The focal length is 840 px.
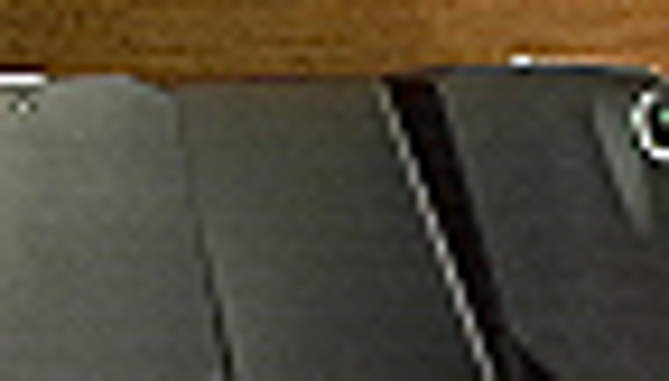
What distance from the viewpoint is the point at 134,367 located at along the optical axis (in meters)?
0.446

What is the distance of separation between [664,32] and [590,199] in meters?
0.468

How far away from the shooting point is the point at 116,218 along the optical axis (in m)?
0.466

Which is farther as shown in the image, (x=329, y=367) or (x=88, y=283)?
(x=329, y=367)

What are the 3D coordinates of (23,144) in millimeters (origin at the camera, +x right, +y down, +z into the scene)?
(-174, -26, 452)

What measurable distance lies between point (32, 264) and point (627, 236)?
409 mm

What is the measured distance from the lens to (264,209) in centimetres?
55.2

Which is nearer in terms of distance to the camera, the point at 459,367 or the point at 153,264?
the point at 153,264

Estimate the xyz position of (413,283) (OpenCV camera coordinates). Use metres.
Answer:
(0.049, 0.061, 0.578)

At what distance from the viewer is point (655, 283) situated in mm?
632

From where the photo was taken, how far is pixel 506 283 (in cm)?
57.0

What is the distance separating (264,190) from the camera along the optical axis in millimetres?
558

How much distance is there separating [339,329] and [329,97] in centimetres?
17.6

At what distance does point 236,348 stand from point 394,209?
0.156 m

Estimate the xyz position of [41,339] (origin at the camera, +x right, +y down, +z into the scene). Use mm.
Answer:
(-154, 79, 429)

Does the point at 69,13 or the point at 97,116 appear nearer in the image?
the point at 97,116

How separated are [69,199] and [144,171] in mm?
48

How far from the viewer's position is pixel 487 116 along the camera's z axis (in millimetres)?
609

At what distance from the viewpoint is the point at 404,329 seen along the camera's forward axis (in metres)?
0.561

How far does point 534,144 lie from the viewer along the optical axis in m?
0.618

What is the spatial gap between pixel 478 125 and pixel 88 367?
31.3 cm

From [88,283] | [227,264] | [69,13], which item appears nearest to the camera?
[88,283]

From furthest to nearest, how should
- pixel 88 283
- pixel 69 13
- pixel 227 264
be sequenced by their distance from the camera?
pixel 69 13, pixel 227 264, pixel 88 283
